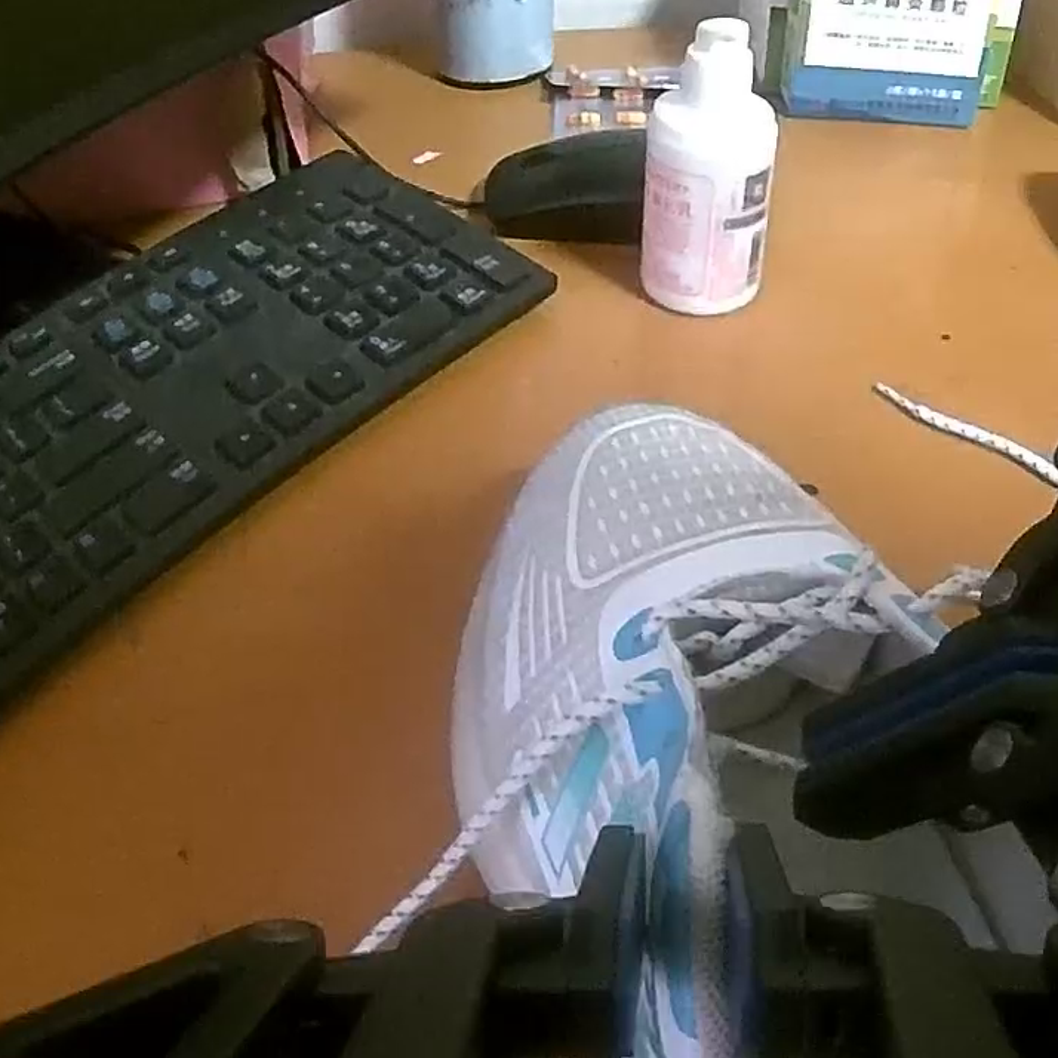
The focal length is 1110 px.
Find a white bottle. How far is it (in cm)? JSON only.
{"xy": [714, 129], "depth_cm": 34.8}
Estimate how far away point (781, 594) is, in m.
0.23
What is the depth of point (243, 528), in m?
0.32
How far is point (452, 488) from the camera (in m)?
0.34
